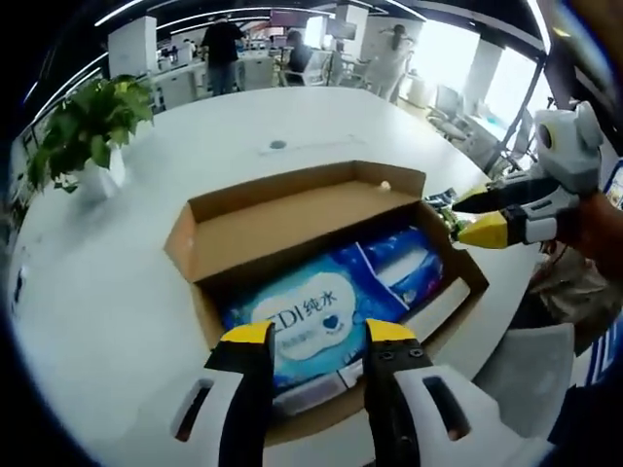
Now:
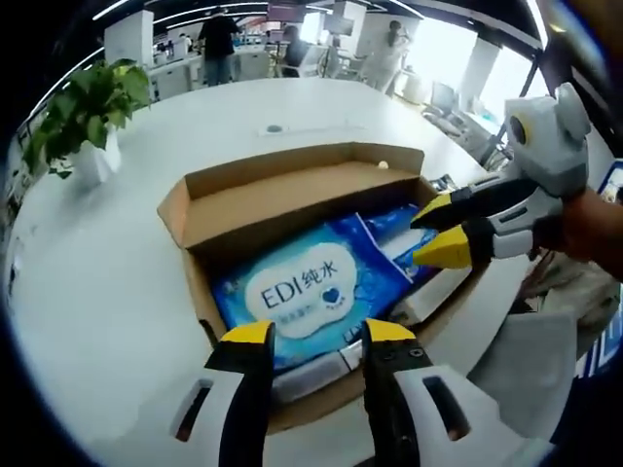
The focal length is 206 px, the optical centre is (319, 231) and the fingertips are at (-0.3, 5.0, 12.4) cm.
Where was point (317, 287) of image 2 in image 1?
[317, 315]
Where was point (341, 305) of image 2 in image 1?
[340, 330]
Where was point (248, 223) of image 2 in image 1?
[253, 257]
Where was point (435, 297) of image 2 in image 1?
[433, 321]
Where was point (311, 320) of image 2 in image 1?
[311, 344]
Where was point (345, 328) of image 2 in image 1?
[343, 352]
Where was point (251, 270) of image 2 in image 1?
[256, 299]
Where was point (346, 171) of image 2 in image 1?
[347, 193]
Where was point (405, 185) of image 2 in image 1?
[405, 209]
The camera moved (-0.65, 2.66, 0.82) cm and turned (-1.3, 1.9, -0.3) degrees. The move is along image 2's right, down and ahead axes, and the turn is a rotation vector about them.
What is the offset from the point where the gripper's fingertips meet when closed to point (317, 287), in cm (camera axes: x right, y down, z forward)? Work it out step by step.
In image 1: (317, 315)
Lens distortion: too large to triangulate
Depth by eye ≈ 18.7 cm
Right of the camera = (x - centre x) × depth / focal length = (317 - 319) × 18.7 / 206 = -0.2 cm
Down from the camera = (y - centre y) × depth / focal length = (287 - 231) × 18.7 / 206 = 5.1 cm
Offset = (right, down, depth) - fingertips = (-0.2, 5.1, 18.7) - (-0.3, 5.0, 12.4) = (0.1, 0.1, 6.3) cm
Would the fingertips close on that exact spot? no
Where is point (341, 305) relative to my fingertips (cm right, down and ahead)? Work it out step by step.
In image 1: (340, 330)
Lens distortion: too large to triangulate
Depth by eye ≈ 18.4 cm
Right of the camera ≈ 2.0 cm
Down from the camera ≈ 6.9 cm
Offset = (right, down, depth) - fingertips = (2.0, 6.9, 18.4) - (-0.3, 5.0, 12.4) = (2.3, 1.9, 6.0) cm
Would the fingertips close on that exact spot? no
